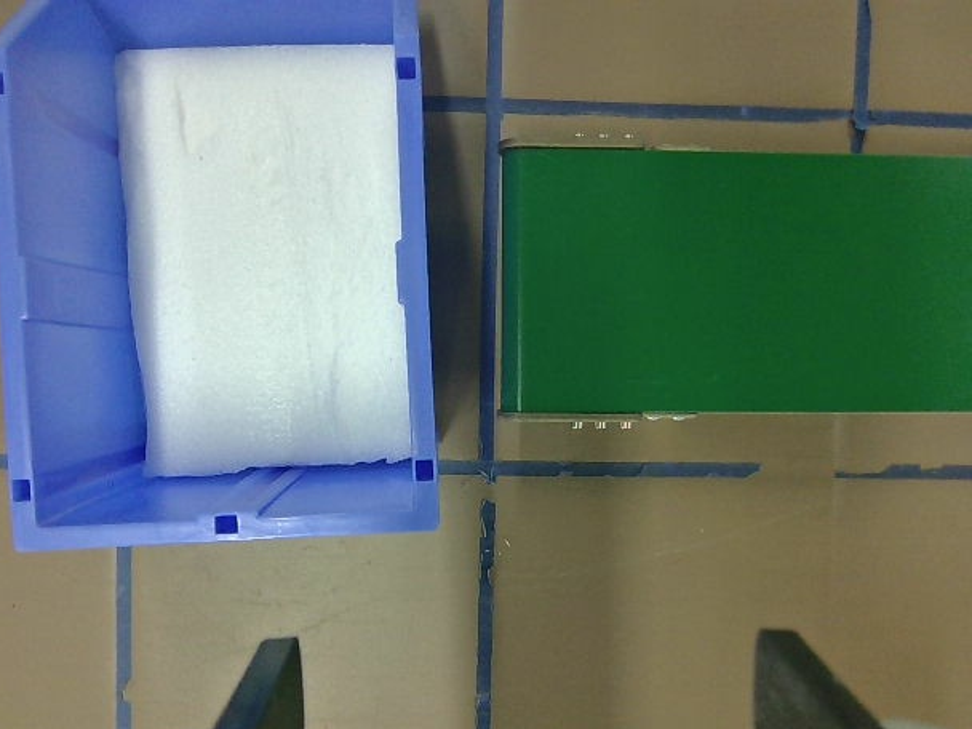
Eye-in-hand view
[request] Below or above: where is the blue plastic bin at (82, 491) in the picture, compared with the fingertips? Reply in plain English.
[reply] The blue plastic bin at (82, 491) appears above the fingertips in the picture.
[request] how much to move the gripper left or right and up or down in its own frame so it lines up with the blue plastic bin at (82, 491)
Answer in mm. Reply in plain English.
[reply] You'd move 217 millimetres left and 24 millimetres down.
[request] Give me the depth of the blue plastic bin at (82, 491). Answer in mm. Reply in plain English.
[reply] Its depth is about 392 millimetres.
